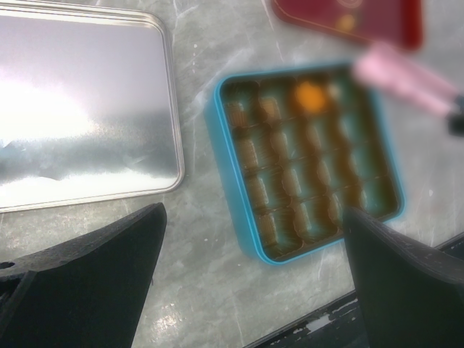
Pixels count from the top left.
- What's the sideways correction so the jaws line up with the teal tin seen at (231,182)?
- Should be 3 cm left.
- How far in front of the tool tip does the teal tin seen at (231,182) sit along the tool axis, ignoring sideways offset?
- 10 cm along the approach axis.
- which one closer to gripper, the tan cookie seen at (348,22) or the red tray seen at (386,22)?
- It's the tan cookie.
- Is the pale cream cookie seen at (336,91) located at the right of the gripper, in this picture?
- Yes.
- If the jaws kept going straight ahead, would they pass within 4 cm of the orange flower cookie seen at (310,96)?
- No.
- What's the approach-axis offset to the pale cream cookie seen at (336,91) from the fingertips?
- Roughly 23 cm.
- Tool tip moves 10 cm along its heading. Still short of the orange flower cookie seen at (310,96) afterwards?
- Yes.
